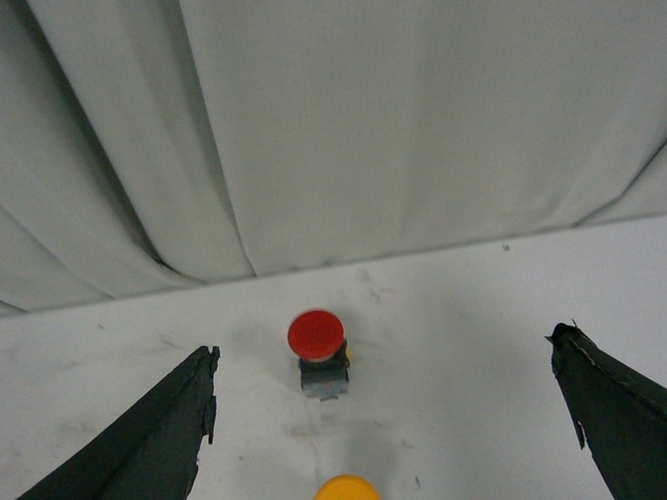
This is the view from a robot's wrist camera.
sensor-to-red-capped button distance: 0.28 m
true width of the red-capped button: 0.04 m
